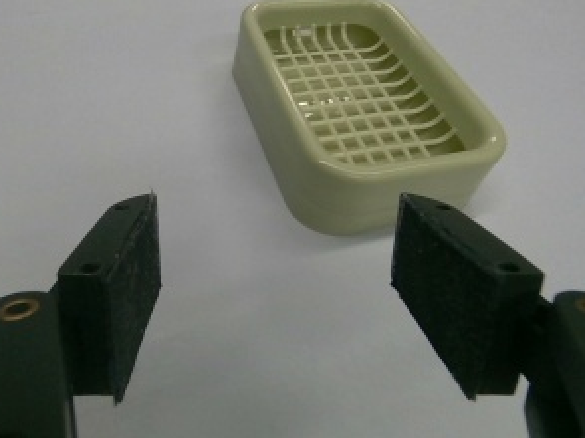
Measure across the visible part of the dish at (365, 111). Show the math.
True span ≈ 9.2 cm
Opposite edges: (262, 144), (449, 67)
Span in pixels = √((449 − 262)² + (144 − 67)²) = 202 px
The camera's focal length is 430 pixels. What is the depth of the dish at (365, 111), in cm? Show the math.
Distance = focal length × true span / span in pixels = 430 × 9.2 / 202 = 19.6 cm
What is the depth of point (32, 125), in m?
0.20
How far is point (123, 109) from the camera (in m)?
0.21
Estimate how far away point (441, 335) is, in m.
0.08
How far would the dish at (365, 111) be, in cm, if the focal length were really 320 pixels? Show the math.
Distance = focal length × true span / span in pixels = 320 × 9.2 / 202 = 14.6 cm
